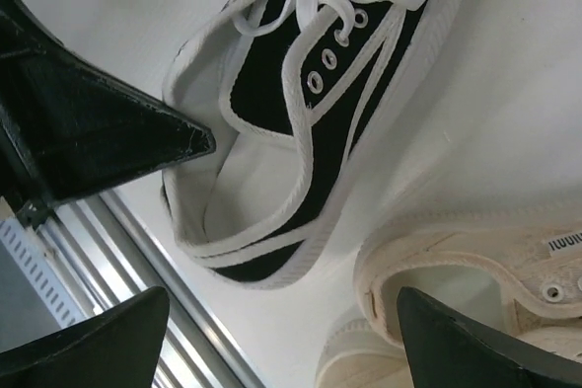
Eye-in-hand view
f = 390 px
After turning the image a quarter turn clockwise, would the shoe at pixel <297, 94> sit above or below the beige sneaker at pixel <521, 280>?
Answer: above
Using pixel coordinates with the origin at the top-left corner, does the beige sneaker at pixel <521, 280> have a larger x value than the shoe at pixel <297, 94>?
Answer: yes
